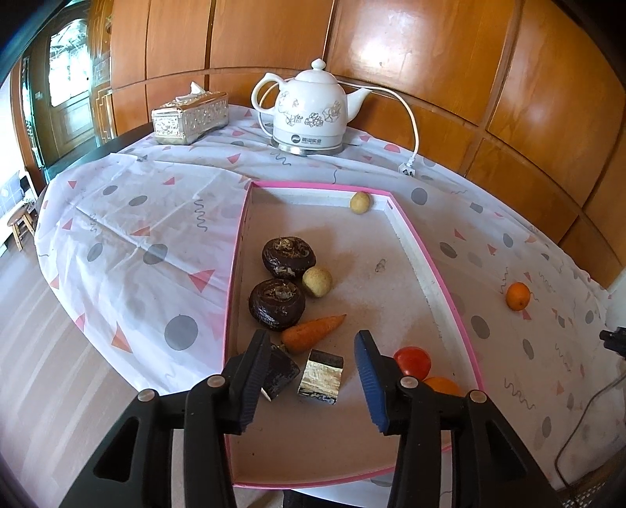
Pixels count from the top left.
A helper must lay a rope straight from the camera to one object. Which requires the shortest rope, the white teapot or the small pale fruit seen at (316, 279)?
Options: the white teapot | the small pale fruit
the small pale fruit
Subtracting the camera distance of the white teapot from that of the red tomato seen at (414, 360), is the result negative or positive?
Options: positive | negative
negative
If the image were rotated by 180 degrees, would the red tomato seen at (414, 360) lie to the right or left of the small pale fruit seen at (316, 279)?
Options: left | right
left
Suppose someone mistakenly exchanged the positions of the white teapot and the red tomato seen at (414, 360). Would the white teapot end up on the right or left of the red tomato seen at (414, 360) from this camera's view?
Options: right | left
right
